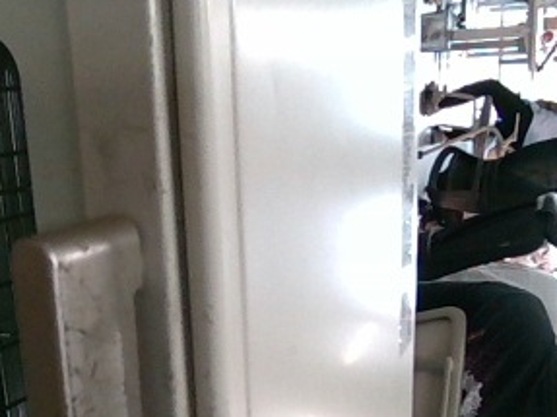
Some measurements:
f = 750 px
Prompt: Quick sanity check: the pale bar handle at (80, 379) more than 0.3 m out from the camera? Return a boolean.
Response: false

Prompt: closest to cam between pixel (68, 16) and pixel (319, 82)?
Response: pixel (68, 16)

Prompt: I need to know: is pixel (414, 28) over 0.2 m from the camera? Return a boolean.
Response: true

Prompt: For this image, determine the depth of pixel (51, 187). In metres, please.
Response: 0.166 m

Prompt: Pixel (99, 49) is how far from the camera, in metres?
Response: 0.154 m

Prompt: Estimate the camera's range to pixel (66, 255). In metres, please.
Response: 0.138 m

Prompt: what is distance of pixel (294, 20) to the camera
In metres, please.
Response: 0.189 m

